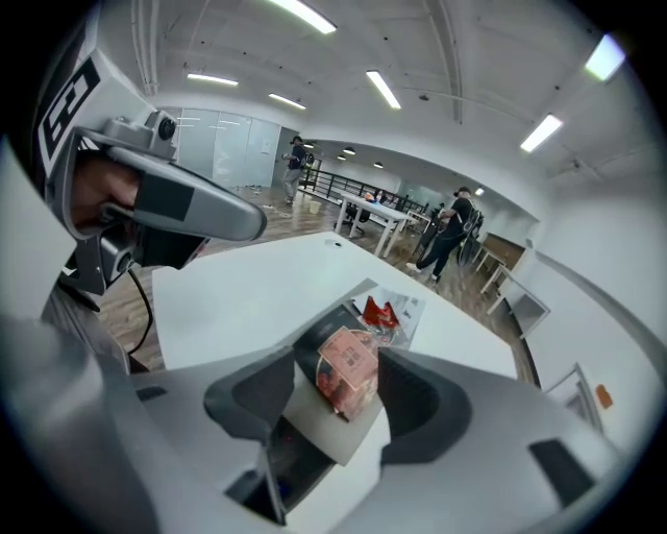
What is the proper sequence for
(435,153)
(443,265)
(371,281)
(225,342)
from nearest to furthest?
(225,342) < (371,281) < (443,265) < (435,153)

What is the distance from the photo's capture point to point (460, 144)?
2.451m

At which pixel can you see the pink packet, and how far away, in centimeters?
(347, 366), 12.7 centimeters

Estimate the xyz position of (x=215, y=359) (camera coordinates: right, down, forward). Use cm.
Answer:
(-15.4, 11.4, 15.8)

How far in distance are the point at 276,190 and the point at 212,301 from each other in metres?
5.559

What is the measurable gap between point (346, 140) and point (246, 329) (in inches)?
220.22

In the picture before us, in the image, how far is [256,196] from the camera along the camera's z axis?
3675 millimetres

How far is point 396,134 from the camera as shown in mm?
3184

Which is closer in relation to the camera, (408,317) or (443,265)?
(408,317)

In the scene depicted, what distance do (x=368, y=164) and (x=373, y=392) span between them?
5.890 meters

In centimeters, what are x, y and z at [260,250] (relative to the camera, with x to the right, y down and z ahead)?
(-19.7, -5.1, 38.9)

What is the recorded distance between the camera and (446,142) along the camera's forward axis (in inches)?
103.00

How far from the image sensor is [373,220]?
14.268 ft

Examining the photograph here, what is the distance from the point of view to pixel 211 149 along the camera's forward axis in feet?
10.013

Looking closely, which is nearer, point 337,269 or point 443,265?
point 337,269

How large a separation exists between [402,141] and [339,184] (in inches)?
97.95

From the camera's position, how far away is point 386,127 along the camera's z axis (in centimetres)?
324.1

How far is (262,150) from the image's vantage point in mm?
4150
